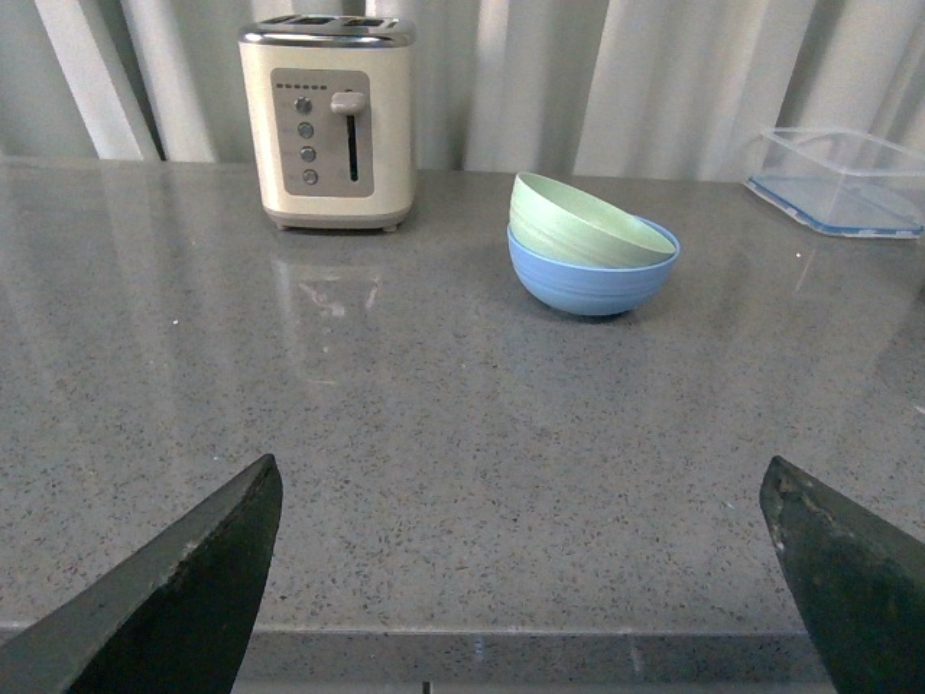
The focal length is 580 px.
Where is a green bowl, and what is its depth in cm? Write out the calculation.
Position in the image: (567, 224)
Endpoints: (510, 202), (658, 261)
Apparent span = sqrt((658 - 510)^2 + (261 - 202)^2) = 159 px
Real span ≈ 11.6 cm
Distance = focal length * real span / apparent span = 580 * 11.6 / 159 = 42.3 cm
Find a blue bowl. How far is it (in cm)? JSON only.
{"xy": [583, 289], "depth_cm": 41.3}
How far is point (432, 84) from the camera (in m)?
0.75
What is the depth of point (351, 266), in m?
0.52
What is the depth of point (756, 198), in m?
0.75
